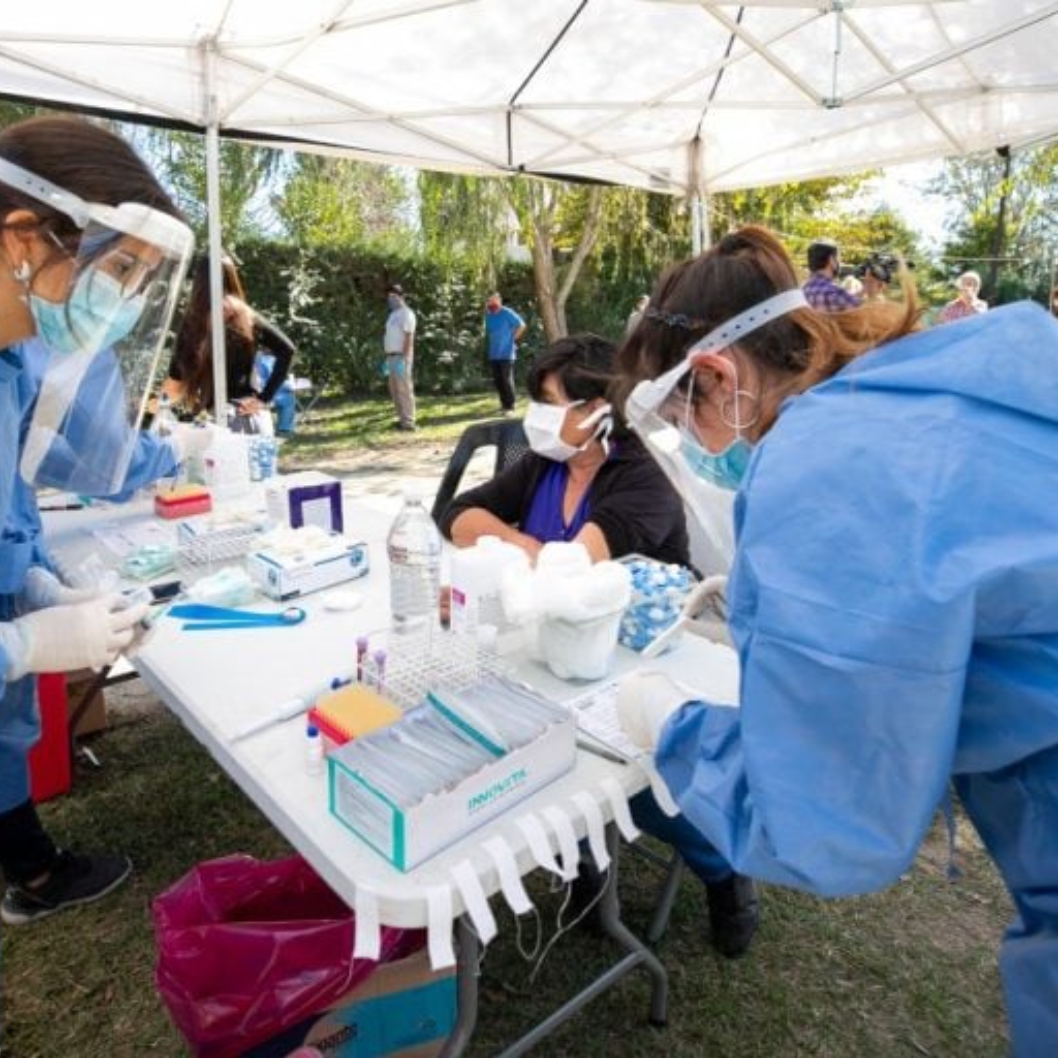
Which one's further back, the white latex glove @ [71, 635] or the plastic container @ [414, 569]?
plastic container

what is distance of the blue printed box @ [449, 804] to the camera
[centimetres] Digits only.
86.0

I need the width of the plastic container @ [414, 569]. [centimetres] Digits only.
6.9

